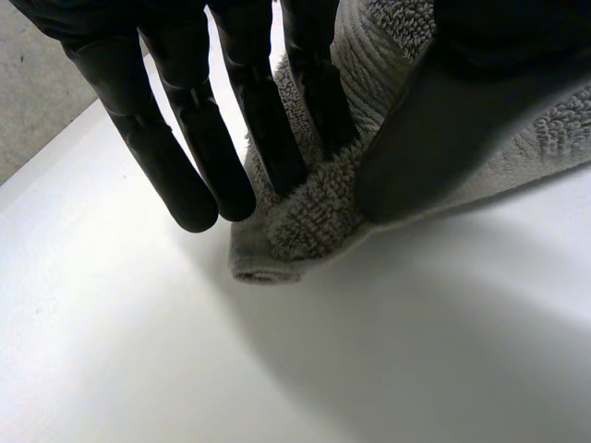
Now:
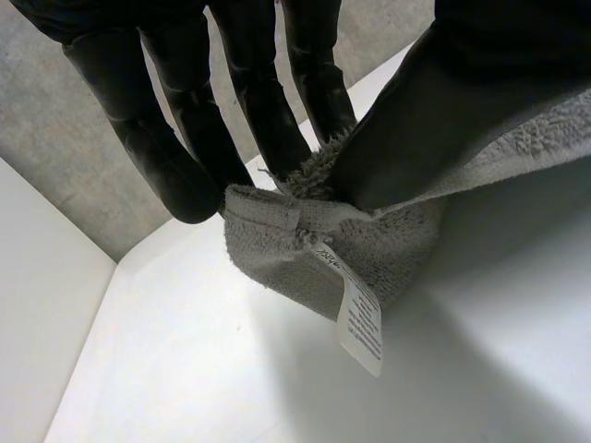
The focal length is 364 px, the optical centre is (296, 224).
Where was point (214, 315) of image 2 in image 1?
[11, 306]
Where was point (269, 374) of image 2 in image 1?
[69, 349]
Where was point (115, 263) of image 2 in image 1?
out of view
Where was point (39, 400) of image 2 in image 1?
out of view
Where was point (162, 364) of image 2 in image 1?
out of view
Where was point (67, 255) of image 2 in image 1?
out of view
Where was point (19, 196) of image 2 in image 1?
out of view
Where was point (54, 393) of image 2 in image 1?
out of view
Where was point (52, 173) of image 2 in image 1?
out of view
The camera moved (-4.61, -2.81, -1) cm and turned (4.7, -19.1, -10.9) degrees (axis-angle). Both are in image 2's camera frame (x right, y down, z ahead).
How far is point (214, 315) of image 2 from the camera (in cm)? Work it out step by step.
Match in image 1: (11, 306)
Lens distortion: small
With the camera's turn undone = (11, 306) rotated by (-4.7, 19.1, 10.9) degrees = (157, 284)
Disparity in x = 157 - 214 = -57 px
Pixels from centre = 157 - 296 = -139 px
Depth = (focal length * move right - pixels from centre * move ahead) / disparity = (364 * (-4.61) - (-139) * (-1)) / (-57) = (-1678.04 - 139) / (-57) = -1817.04 / (-57) = 31.9 cm
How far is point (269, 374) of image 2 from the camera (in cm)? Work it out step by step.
Match in image 1: (69, 349)
Lens distortion: small
With the camera's turn undone = (69, 349) rotated by (-4.7, 19.1, 10.9) degrees = (190, 333)
Disparity in x = 190 - 269 = -79 px
Pixels from centre = 190 - 296 = -106 px
Depth = (focal length * move right - pixels from centre * move ahead) / disparity = (364 * (-4.61) - (-106) * (-1)) / (-79) = (-1678.04 - 106) / (-79) = -1784.04 / (-79) = 22.6 cm
